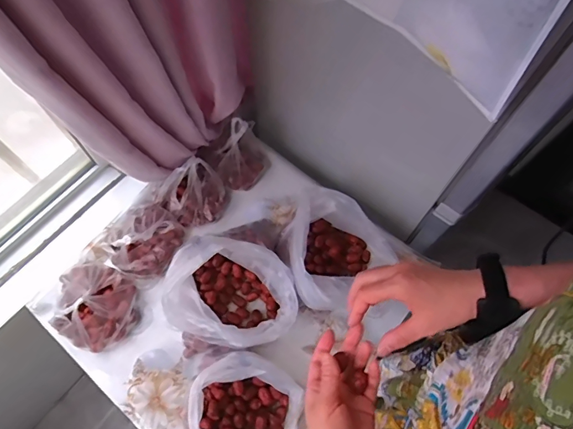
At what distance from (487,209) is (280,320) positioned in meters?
1.040

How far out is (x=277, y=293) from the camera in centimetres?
80.0

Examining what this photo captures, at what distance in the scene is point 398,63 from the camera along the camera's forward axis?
747 millimetres

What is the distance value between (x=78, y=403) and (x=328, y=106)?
3.923 feet

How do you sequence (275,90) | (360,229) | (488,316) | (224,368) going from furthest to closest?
1. (275,90)
2. (360,229)
3. (224,368)
4. (488,316)

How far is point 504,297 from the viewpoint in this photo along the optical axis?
38.9 centimetres

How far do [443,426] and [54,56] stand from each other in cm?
55.5

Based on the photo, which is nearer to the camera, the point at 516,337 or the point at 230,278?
the point at 516,337

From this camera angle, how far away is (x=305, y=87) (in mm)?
886

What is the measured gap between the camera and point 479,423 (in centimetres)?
30.2

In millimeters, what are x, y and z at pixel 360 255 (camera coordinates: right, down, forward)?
(156, 85, 862)

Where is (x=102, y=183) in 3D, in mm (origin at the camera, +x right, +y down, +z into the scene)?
(-421, -70, 941)

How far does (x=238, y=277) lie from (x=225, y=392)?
0.707ft

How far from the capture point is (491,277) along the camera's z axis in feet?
1.331

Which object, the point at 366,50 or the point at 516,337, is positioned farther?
the point at 366,50

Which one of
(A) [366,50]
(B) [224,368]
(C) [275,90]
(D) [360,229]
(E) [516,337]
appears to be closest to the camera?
(E) [516,337]

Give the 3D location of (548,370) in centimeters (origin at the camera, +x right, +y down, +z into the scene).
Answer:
(17.1, 10.2, 26.9)

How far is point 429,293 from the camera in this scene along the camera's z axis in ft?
1.315

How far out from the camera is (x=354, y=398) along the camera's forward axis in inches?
17.57

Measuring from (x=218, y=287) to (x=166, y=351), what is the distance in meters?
0.156

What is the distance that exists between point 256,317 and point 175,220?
0.262 m

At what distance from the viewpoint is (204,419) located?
2.365 feet

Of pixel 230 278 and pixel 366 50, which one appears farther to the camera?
pixel 230 278
